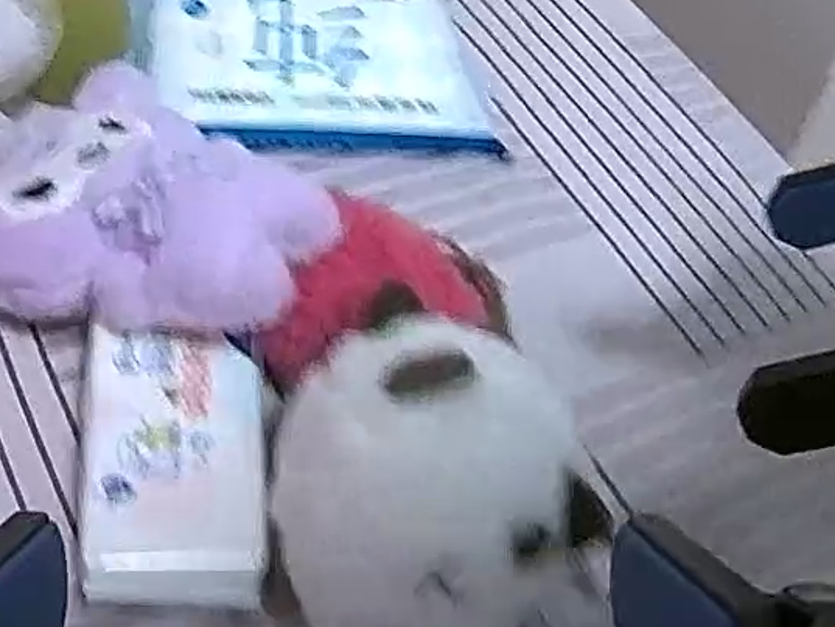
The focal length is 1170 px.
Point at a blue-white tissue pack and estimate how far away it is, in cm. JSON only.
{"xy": [314, 67], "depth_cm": 38.6}
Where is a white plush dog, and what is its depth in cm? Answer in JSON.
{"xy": [406, 484], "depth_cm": 22.7}
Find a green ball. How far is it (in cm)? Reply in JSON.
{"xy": [87, 17], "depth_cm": 35.8}
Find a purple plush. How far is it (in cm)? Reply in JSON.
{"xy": [112, 223], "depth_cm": 29.4}
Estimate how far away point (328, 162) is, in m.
0.379
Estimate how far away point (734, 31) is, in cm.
106.3
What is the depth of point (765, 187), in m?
0.408
